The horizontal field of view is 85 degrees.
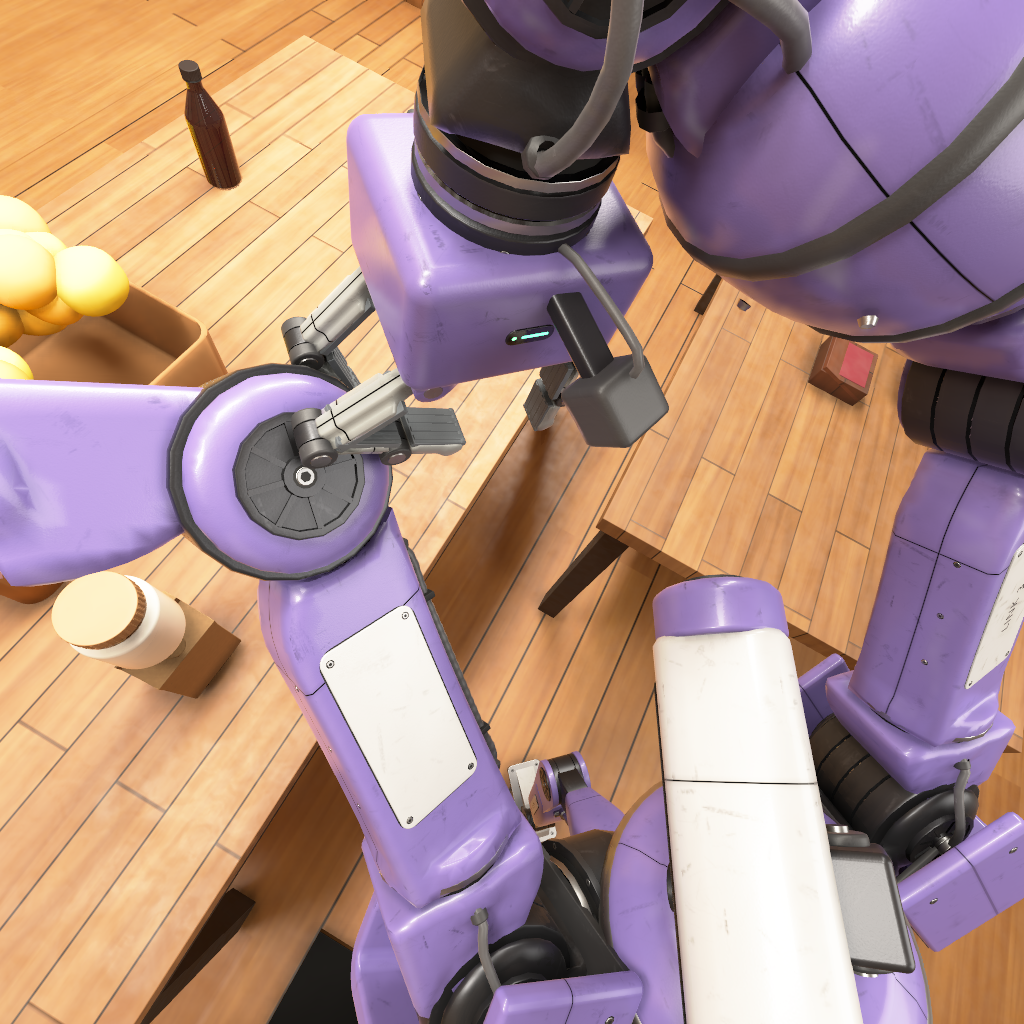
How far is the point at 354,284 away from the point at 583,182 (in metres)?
0.117

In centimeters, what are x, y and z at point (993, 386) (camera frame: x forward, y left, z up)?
(28.0, -24.3, 6.3)

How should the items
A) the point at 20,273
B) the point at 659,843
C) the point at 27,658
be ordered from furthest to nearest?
the point at 27,658, the point at 20,273, the point at 659,843

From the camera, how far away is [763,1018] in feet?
0.820

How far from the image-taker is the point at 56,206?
110.5 cm

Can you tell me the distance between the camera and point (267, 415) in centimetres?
23.0

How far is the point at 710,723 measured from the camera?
30.3cm

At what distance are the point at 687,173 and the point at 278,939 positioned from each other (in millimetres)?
1794

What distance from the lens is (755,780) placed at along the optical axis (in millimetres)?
284

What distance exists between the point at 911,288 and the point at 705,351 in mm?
1240

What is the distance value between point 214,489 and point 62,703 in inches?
31.49

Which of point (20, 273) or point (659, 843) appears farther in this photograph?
point (20, 273)

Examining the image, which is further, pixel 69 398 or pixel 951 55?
pixel 69 398

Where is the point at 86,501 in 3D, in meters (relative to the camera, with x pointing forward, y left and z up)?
(0.208, 0.160, 0.004)

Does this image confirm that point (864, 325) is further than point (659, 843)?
No

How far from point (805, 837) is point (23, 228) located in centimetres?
105.6

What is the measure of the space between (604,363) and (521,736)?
5.384ft

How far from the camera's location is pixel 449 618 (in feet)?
5.787

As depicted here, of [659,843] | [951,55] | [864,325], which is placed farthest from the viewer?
[659,843]

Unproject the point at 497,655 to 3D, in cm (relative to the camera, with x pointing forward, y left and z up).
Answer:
(174.3, 4.6, -45.1)

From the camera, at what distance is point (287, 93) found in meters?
1.352

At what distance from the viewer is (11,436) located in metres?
0.193

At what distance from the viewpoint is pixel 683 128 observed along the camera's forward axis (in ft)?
0.487
